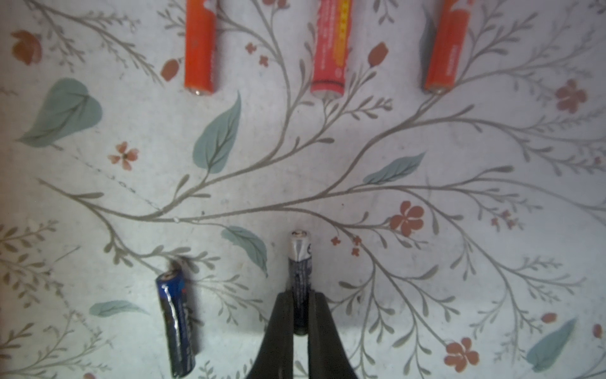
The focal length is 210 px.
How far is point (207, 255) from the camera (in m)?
0.10
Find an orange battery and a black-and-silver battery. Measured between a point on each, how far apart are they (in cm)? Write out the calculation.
Orange battery: pixel (455, 17), depth ~ 8.2 cm
Black-and-silver battery: pixel (171, 280), depth ~ 8.8 cm
Offset across the image ~ 15.0 cm
Depth offset = 8.8 - 8.2 = 0.6 cm
Distance = sqrt(offset across the image**2 + depth offset**2) = sqrt(15.0**2 + 0.6**2) = 15.0 cm
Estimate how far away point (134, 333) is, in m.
0.10
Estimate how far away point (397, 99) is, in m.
0.09
